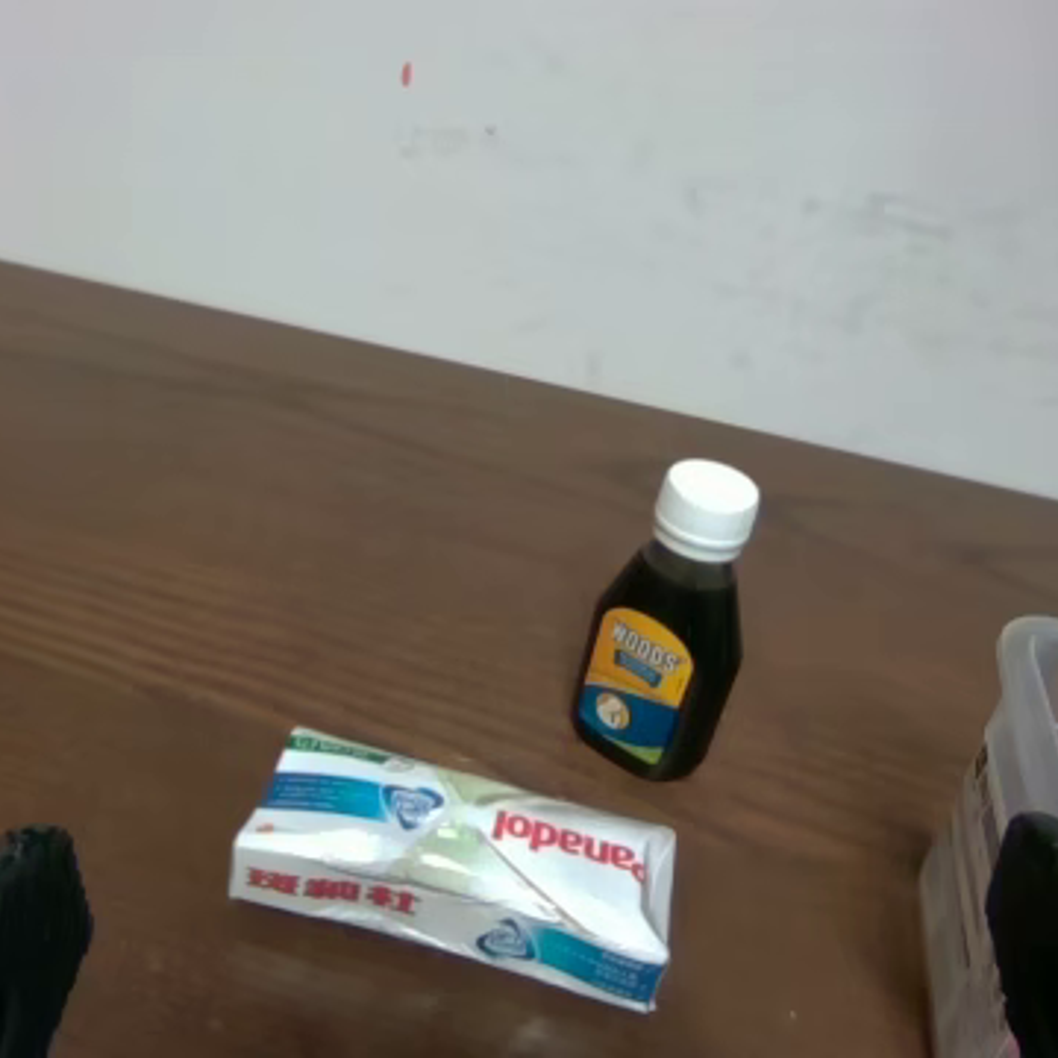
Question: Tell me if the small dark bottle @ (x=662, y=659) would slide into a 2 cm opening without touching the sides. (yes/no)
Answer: no

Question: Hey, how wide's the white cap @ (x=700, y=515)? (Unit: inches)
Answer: about 1.2 in

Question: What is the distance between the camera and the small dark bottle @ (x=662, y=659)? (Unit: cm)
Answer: about 31.4 cm

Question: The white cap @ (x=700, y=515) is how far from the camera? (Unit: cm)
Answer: about 29.0 cm

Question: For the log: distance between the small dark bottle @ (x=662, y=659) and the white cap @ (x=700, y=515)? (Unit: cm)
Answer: about 5.4 cm

